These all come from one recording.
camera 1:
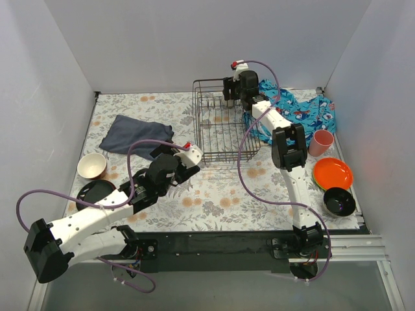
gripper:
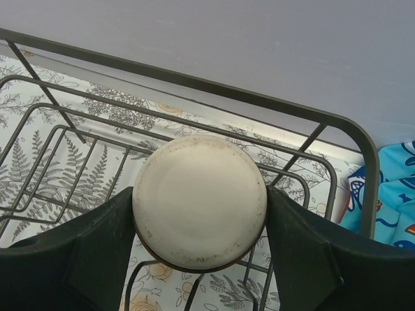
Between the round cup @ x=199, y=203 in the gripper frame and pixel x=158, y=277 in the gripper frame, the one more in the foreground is the round cup @ x=199, y=203 in the gripper frame.
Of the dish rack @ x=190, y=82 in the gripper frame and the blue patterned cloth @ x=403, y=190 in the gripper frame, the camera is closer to the dish rack.
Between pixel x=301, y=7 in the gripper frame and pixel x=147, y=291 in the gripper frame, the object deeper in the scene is pixel x=147, y=291 in the gripper frame.
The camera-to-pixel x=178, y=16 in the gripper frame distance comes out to 200 millimeters.
